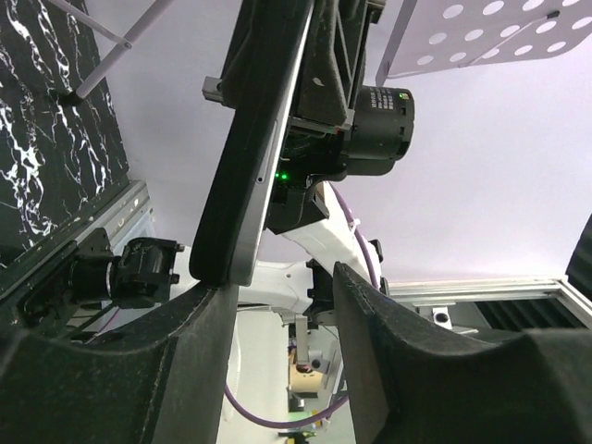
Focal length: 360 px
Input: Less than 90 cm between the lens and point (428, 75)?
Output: yep
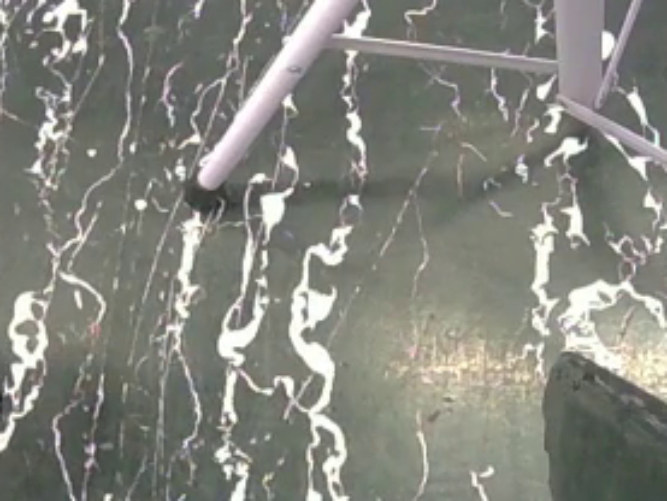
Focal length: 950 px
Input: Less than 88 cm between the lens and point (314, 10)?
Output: yep
